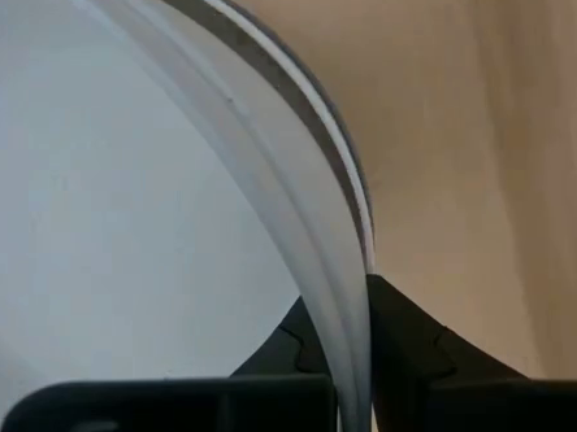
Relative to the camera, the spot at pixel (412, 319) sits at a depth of 3 inches.
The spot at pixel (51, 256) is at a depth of 6 inches.
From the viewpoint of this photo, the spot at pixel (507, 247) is 7 inches away.
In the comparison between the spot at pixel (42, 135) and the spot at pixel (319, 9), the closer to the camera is the spot at pixel (42, 135).
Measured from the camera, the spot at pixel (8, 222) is 6 inches away.
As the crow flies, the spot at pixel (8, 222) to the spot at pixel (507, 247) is 8 inches.
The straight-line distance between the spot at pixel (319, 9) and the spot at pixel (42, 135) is 4 inches.
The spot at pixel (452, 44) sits 6 inches from the camera.
